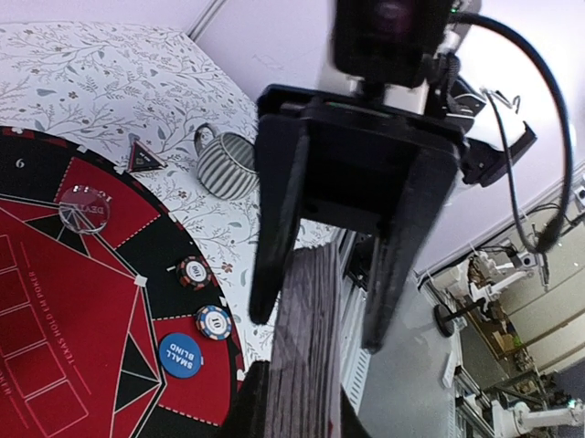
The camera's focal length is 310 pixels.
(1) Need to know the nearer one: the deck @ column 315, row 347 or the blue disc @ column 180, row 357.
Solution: The deck
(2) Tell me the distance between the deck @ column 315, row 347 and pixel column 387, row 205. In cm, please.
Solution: 8.7 centimetres
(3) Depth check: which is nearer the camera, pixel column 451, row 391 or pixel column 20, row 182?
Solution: Pixel column 20, row 182
